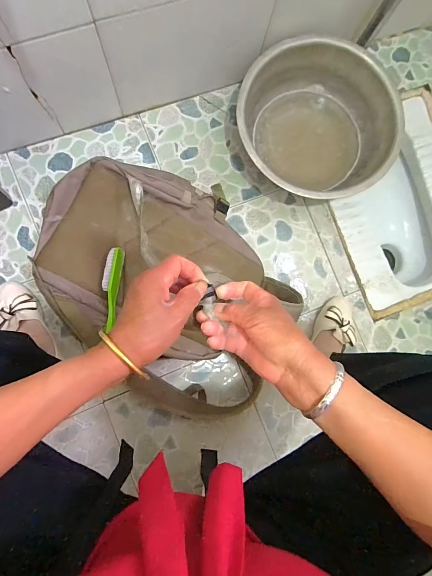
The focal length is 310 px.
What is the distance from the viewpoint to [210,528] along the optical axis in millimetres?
235

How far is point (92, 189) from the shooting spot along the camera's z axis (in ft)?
2.097

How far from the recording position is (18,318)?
590 millimetres

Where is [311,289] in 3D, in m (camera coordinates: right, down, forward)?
(0.228, 0.005, 0.737)

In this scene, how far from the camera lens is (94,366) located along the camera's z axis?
0.805 ft

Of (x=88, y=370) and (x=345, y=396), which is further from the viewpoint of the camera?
(x=345, y=396)

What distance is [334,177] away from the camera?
2.484 feet

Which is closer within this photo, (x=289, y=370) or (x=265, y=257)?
(x=289, y=370)

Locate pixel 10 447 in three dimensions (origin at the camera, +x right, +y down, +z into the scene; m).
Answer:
(-0.148, 0.114, 0.221)

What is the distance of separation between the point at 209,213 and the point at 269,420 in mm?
491

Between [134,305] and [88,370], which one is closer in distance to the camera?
[88,370]

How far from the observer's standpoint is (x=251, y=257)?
699mm

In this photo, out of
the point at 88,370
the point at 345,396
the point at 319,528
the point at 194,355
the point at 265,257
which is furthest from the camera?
the point at 265,257

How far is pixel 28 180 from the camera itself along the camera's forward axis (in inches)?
26.49

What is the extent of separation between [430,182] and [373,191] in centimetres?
14.3

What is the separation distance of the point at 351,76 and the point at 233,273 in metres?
0.536

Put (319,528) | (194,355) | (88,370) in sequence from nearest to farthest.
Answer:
(88,370) → (319,528) → (194,355)

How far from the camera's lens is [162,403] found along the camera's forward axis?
2.198 ft

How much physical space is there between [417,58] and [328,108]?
0.309 metres

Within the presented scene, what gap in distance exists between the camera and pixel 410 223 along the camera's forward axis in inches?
34.73

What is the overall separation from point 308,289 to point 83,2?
657 mm

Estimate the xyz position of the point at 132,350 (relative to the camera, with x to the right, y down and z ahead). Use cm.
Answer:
(-6.9, 5.1, 25.4)

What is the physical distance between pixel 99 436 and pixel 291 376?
53.3 cm
